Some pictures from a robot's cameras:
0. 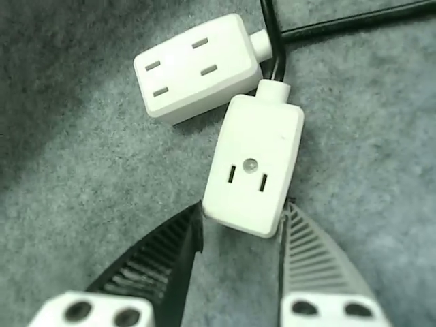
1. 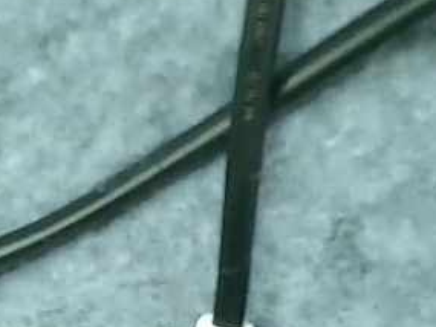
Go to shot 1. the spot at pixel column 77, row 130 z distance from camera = 113 millimeters
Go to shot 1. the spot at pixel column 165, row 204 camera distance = 114 millimeters
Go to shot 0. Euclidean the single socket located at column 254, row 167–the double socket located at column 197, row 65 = 44 millimeters
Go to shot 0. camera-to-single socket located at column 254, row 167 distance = 111 millimeters
